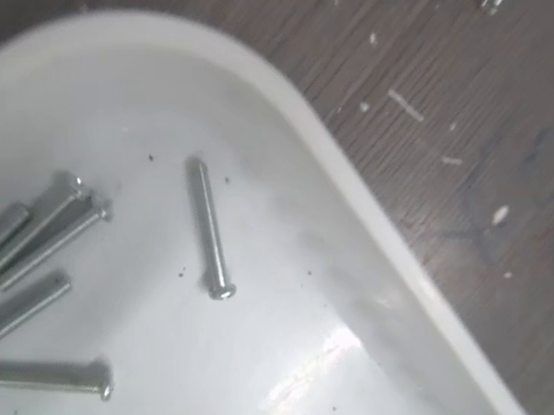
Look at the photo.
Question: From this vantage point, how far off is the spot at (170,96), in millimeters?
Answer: 159 mm

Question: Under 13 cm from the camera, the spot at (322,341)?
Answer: no

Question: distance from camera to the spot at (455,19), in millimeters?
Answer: 186 mm

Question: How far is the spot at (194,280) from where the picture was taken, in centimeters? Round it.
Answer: 16 cm

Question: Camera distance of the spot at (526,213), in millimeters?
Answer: 201 mm

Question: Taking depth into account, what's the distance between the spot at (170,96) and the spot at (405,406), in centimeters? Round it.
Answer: 14 cm

